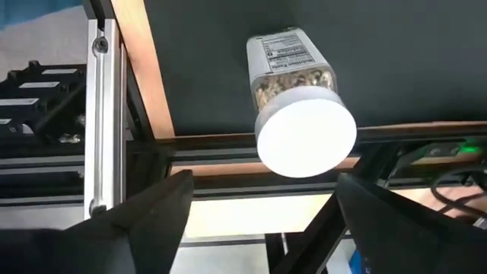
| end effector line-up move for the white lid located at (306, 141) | 17 mm right / 15 mm up |
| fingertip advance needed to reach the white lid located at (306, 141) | 8 mm |
